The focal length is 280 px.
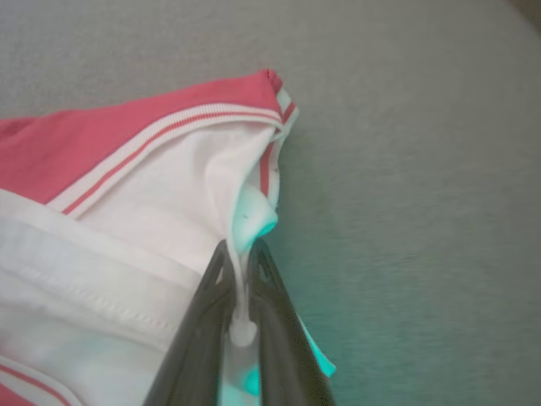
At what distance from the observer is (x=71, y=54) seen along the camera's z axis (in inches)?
7.93

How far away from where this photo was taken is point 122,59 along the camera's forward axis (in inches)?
8.01

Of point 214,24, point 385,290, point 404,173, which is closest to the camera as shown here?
point 385,290

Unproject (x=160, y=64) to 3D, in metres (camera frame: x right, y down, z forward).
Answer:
(-0.080, -0.101, 0.205)

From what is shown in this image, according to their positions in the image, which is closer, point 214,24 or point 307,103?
point 307,103

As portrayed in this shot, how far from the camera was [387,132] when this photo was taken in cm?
19.6

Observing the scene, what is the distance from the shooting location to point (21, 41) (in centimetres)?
20.8

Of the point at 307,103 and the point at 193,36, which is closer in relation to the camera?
the point at 307,103

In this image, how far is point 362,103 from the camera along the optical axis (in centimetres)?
20.6

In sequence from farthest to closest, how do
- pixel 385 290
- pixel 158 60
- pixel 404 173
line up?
pixel 158 60
pixel 404 173
pixel 385 290

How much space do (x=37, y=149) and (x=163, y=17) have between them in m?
0.161

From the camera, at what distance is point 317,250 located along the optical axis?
0.153 m

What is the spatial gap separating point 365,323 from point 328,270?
3.0 centimetres

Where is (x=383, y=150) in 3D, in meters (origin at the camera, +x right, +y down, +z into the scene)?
(0.069, -0.033, 0.188)

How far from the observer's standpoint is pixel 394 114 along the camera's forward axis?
20.5 cm

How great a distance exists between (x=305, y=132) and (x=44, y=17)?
0.249 m

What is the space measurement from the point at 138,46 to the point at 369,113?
17.7cm

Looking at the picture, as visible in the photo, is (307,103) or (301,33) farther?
(301,33)

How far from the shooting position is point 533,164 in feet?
0.650

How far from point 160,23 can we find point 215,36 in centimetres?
4.9

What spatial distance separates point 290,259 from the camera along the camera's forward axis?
0.149 m

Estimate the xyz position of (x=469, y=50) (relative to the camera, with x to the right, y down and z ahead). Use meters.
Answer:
(0.165, -0.127, 0.258)

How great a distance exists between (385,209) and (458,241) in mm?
42
